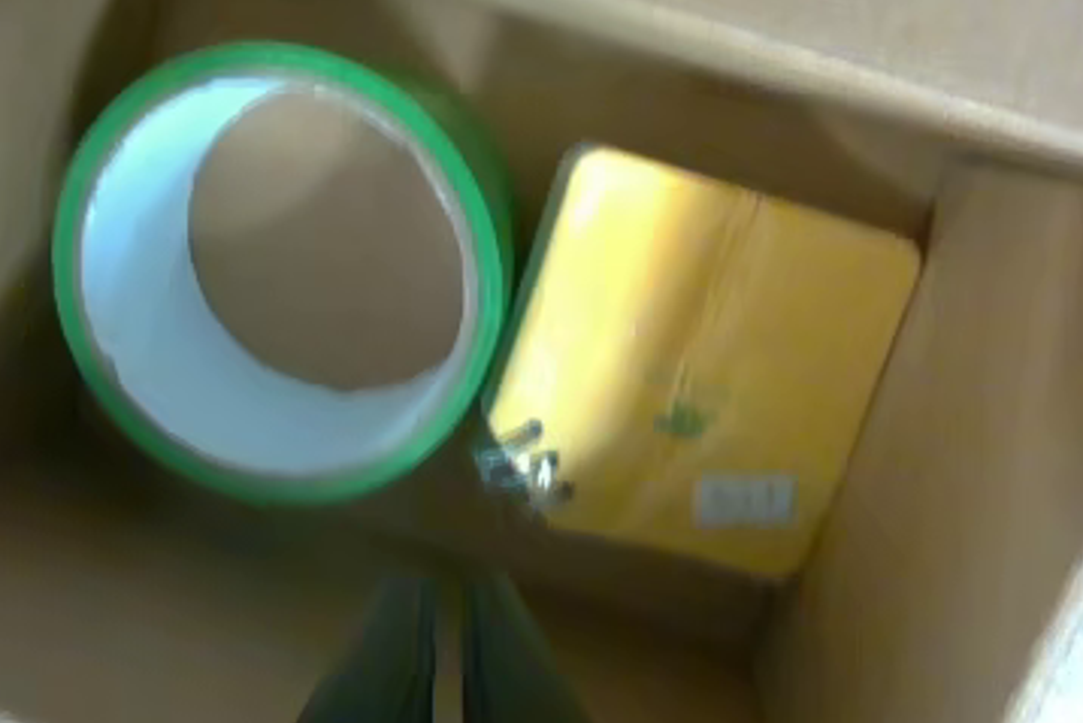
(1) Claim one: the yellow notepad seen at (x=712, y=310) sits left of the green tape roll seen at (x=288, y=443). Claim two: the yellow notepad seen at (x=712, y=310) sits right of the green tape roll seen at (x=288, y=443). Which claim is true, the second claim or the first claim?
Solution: The second claim.
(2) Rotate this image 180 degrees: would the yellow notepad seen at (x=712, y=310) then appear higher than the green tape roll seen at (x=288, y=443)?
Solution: No.
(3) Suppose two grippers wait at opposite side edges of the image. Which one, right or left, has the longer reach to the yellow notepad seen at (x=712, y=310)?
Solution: Left.
